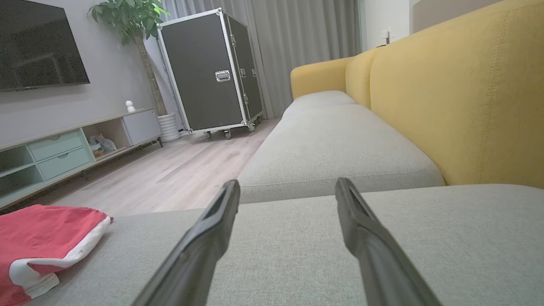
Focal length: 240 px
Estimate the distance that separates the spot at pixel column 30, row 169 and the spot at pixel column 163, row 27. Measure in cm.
around 172.5 cm
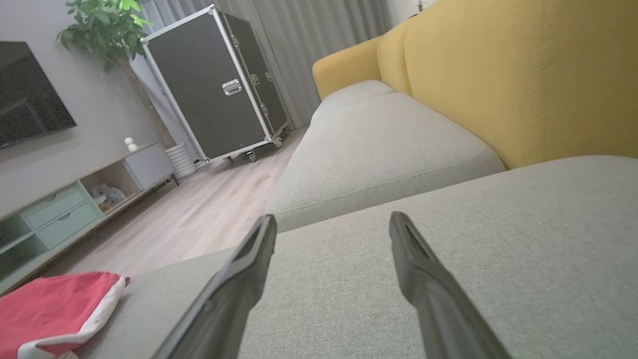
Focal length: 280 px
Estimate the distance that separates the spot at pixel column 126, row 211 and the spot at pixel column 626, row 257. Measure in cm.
around 336.2 cm
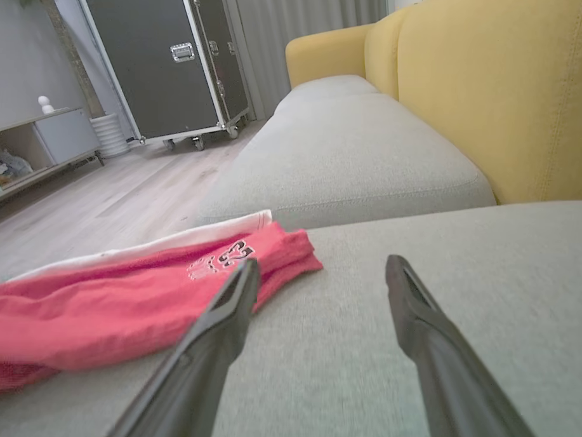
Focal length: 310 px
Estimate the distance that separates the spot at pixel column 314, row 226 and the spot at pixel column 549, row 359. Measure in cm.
around 40.4 cm
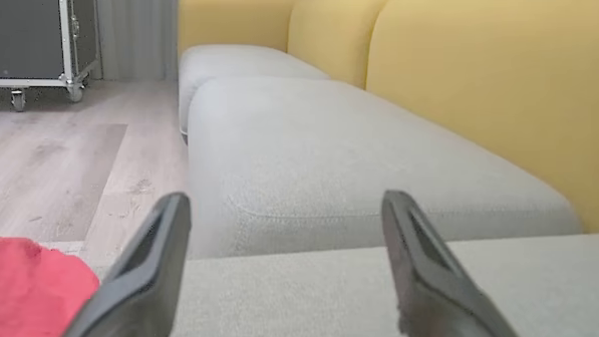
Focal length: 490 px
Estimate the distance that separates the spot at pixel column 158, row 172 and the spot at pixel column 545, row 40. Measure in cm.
around 125.1 cm
